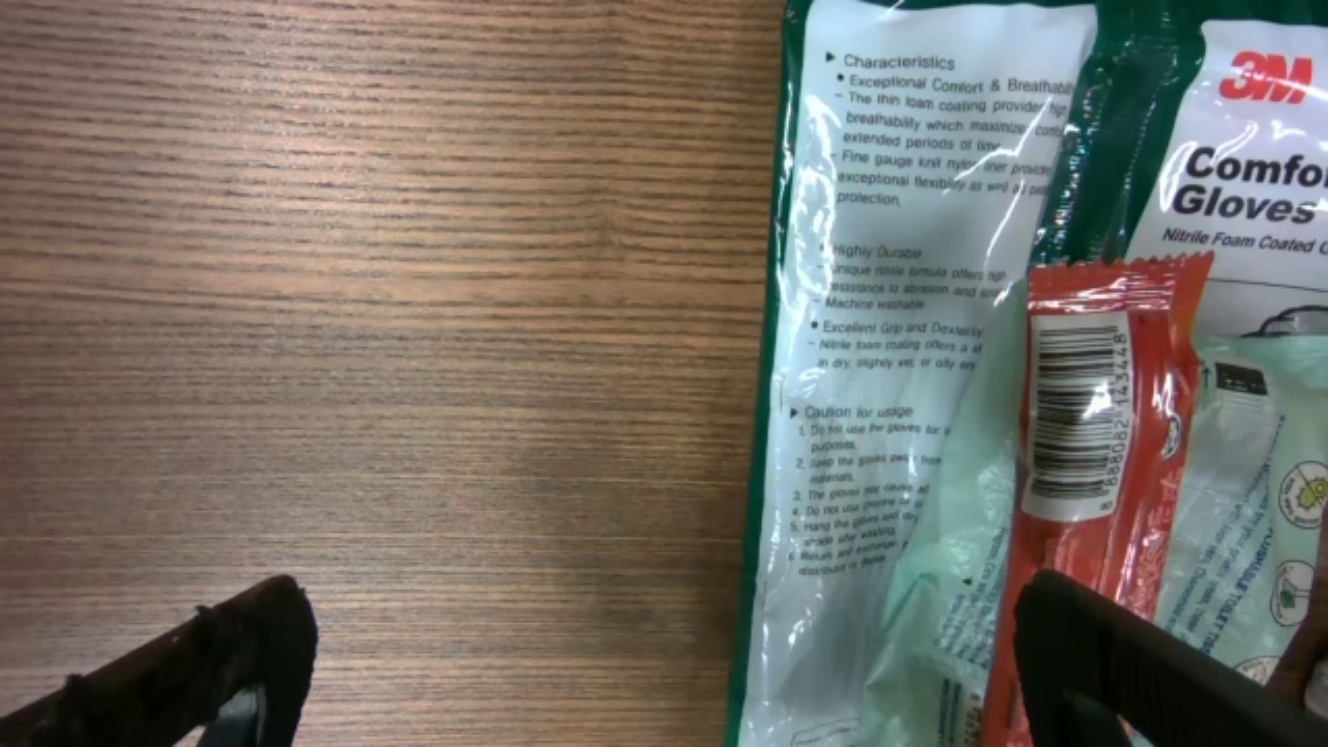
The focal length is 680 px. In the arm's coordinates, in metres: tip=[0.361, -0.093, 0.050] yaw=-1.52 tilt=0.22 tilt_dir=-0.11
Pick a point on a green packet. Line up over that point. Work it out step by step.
Green packet: at (1233, 602)
Spot straight below the gripper: (652, 458)
Offset right in the picture ~ 0.109 m
Offset up in the picture ~ -0.017 m
Picture right, in the arm's axes = (cos(yaw), sin(yaw)) = (cos(-1.52), sin(-1.52)) = (0.051, -0.999)
Picture up, in the arm's axes = (-sin(yaw), cos(yaw)) = (0.999, 0.051)
Move = offset right * picture right + offset up * picture up = 0.109 * (0.051, -0.999) + (-0.017) * (0.999, 0.051) = (-0.011, -0.110) m
Goal = tip + move = (0.361, -0.093) + (-0.011, -0.110) = (0.350, -0.203) m
Distance to move = sqrt((-0.011)**2 + (-0.110)**2) = 0.111 m
Lined up already (within 0.02 m)? 0.111 >= 0.02, so no
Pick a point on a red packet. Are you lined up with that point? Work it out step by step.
Red packet: at (1113, 362)
Spot straight below the gripper: (652, 458)
Offset right in the picture ~ 0.068 m
Offset up in the picture ~ 0.034 m
Picture right, in the arm's axes = (cos(yaw), sin(yaw)) = (cos(-1.52), sin(-1.52)) = (0.051, -0.999)
Picture up, in the arm's axes = (-sin(yaw), cos(yaw)) = (0.999, 0.051)
Move = offset right * picture right + offset up * picture up = 0.068 * (0.051, -0.999) + 0.034 * (0.999, 0.051) = (0.037, -0.066) m
Goal = tip + move = (0.361, -0.093) + (0.037, -0.066) = (0.398, -0.159) m
Distance to move = sqrt(0.037**2 + (-0.066)**2) = 0.076 m
Lined up (within 0.02 m)? 0.076 >= 0.02, so no
